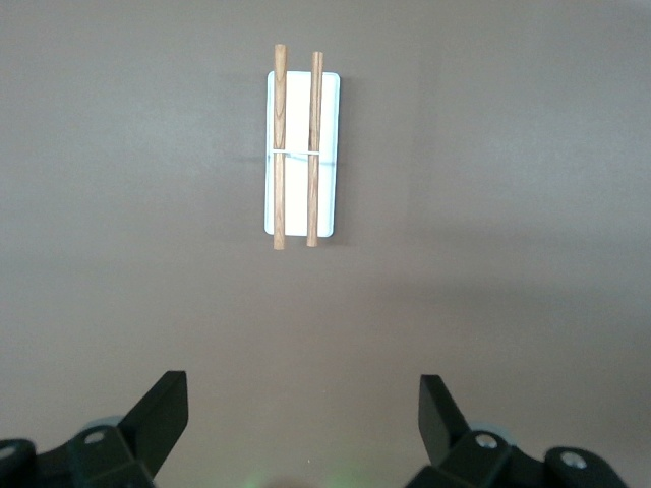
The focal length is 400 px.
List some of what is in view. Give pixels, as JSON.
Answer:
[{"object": "rack", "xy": [304, 146]}]

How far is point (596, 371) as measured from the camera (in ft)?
2.07

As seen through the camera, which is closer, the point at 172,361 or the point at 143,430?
the point at 143,430

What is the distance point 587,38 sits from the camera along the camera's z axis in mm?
549

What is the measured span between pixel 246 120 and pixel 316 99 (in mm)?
146

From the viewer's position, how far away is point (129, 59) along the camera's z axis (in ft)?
1.88

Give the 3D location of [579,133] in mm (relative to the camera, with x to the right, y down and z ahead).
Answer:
(366, -168, 571)

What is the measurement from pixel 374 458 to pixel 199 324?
373 millimetres

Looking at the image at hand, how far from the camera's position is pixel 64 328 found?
0.65m

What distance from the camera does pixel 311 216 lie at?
0.54 m

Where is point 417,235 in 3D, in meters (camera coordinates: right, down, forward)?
(0.136, -0.020, 0.604)

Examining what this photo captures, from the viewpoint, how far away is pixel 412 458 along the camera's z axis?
66.8 centimetres

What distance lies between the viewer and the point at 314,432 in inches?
26.22

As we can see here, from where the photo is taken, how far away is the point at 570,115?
1.859ft

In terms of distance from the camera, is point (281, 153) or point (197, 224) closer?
point (281, 153)

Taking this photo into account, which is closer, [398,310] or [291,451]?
[398,310]

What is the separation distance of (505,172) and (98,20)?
63.4cm

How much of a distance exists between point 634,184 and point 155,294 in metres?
0.76
